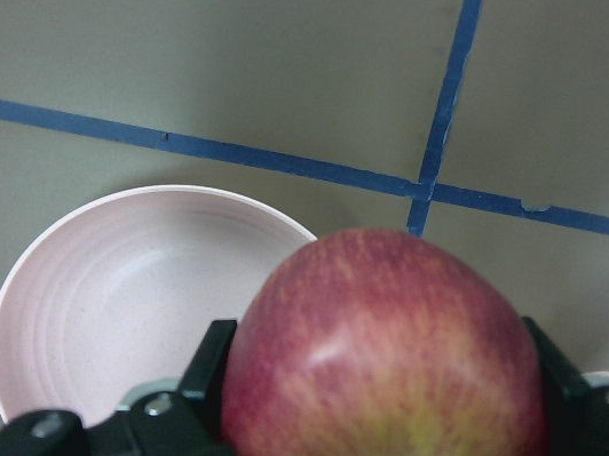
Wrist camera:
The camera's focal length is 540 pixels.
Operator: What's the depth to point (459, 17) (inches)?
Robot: Estimated at 10.3 inches.
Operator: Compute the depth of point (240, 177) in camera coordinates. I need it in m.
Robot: It's about 0.283 meters away.
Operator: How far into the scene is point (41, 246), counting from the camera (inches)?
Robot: Roughly 10.4 inches.
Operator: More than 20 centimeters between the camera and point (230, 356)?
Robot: no
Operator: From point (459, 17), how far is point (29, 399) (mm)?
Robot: The distance is about 300 millimeters.
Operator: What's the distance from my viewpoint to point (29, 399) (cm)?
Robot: Somewhere near 29.5 centimeters.
